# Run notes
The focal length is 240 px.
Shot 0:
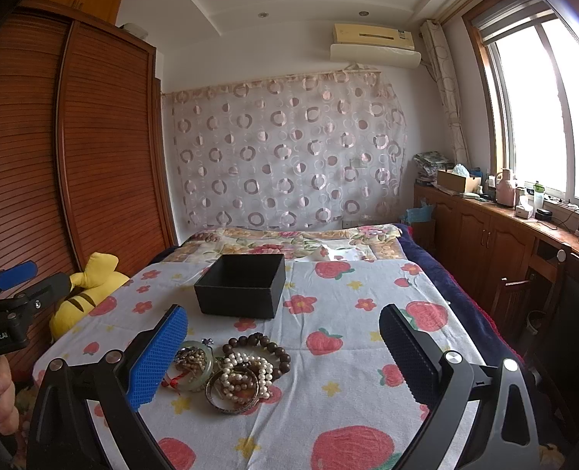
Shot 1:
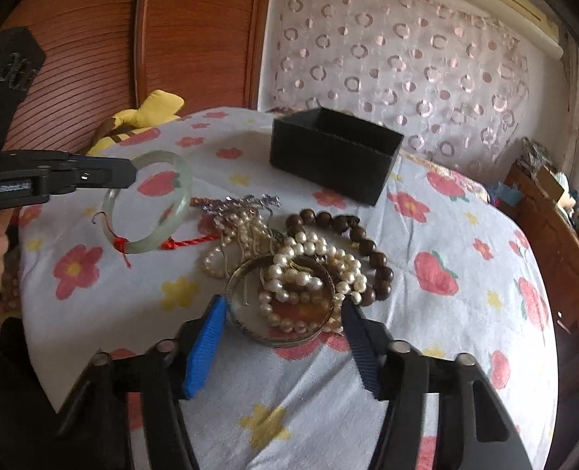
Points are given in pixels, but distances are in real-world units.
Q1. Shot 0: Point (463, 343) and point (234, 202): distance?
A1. about 2.22 m

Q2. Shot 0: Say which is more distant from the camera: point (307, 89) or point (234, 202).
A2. point (234, 202)

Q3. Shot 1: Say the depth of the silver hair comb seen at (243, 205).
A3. about 0.18 m

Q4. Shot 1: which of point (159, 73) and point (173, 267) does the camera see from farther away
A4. point (159, 73)

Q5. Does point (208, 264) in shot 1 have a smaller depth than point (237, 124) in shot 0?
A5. yep

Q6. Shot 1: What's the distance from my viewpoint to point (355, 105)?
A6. about 1.78 m

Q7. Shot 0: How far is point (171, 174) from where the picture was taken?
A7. about 2.19 m

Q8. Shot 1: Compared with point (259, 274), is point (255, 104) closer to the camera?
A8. nope

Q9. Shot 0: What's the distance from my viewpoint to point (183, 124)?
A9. about 2.03 m

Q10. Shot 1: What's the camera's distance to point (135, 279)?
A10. about 0.13 m

